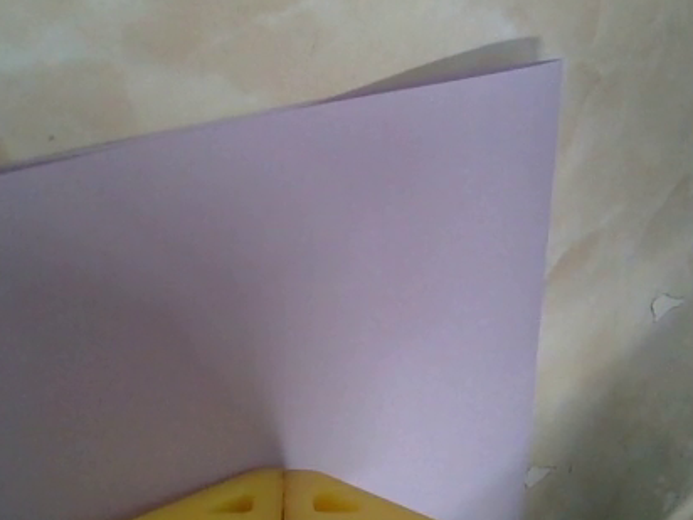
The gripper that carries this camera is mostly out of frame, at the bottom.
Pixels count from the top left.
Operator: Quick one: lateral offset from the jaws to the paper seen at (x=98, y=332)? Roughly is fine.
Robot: Should be 2 centimetres to the left.
